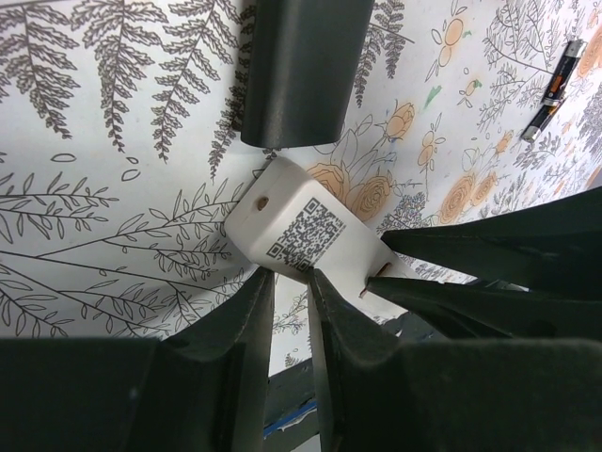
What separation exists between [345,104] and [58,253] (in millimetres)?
97

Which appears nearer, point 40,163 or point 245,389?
point 245,389

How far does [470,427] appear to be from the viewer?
2.9 centimetres

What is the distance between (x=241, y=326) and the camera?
8.6 cm

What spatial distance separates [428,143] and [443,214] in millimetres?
79

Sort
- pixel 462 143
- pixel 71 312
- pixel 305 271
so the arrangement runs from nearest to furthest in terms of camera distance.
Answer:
pixel 71 312 → pixel 305 271 → pixel 462 143

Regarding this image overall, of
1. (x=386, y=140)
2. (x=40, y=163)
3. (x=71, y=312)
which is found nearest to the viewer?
(x=40, y=163)

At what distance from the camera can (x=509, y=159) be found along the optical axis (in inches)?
11.34

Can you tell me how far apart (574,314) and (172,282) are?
13.5 cm

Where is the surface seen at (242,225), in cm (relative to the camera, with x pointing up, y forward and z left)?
(0.1, 12.6, 1.8)

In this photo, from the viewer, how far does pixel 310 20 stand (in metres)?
0.097

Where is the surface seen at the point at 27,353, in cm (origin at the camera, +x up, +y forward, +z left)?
(-1.1, 3.3, 2.4)

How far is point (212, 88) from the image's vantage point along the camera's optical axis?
4.10 inches

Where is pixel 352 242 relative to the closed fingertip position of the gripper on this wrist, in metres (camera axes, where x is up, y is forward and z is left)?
(0.013, 0.005, -0.026)

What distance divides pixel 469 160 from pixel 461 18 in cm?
10.3

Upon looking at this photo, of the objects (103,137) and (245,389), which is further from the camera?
(103,137)

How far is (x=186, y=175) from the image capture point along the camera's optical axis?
113 millimetres

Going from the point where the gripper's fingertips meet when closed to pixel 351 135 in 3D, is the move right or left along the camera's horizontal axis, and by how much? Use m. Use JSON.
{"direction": "right", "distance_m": 0.025}

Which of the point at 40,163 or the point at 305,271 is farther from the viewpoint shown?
the point at 305,271

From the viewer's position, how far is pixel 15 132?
0.263 feet

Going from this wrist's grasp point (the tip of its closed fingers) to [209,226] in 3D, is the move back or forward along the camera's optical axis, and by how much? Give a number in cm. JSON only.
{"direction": "back", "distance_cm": 2.0}

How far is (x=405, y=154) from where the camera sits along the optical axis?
187mm

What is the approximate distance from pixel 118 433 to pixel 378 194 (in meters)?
0.175

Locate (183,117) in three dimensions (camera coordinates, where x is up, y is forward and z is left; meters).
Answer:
(0.031, 0.103, 0.031)

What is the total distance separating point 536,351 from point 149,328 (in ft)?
0.424

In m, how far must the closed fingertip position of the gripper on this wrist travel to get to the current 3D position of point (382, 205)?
0.075

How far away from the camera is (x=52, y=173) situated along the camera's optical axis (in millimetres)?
89
